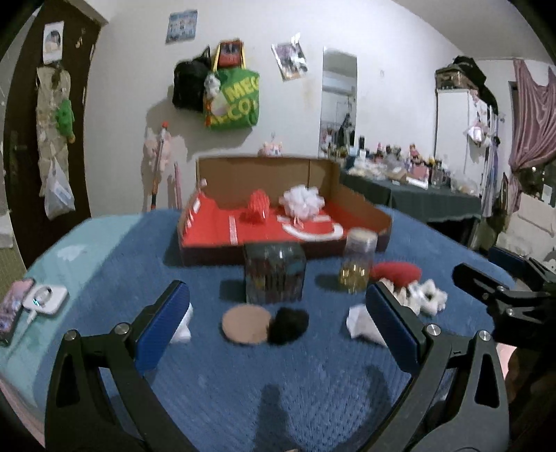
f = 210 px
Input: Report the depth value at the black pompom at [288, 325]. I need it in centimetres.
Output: 18.0 cm
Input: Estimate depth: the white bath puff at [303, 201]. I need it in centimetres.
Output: 49.0 cm
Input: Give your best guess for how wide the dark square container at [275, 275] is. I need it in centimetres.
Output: 6.6 cm
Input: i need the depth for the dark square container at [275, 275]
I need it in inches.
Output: 8.9 in
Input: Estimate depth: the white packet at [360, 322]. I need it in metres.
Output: 0.203 m
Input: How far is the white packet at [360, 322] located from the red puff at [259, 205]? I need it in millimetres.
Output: 311 mm
